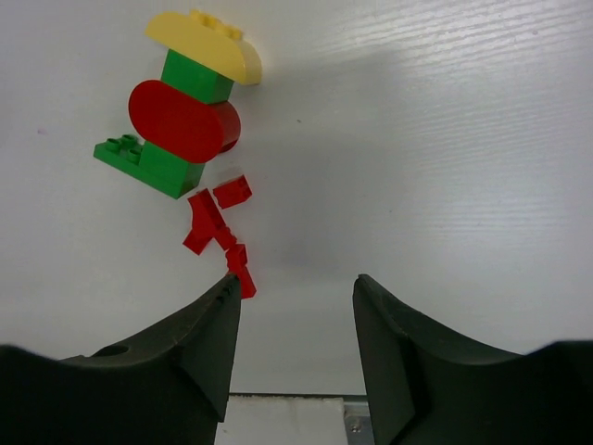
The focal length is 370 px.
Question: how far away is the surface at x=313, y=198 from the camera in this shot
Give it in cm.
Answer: approximately 25.3 centimeters

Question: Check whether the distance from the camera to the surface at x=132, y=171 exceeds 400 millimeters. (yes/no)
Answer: no

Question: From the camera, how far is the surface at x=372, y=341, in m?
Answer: approximately 0.107 meters

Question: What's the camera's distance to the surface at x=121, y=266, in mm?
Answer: approximately 310 millimeters

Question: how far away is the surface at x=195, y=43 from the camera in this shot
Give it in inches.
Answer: approximately 7.8 inches

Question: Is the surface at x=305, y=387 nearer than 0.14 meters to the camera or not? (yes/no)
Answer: no

